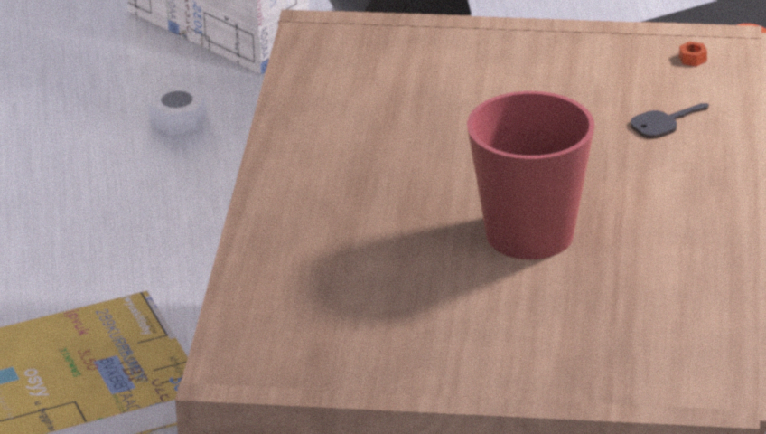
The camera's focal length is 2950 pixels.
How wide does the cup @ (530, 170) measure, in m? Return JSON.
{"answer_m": 0.06}
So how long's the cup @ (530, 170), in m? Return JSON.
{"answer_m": 0.10}
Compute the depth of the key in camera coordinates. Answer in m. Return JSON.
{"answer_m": 1.81}
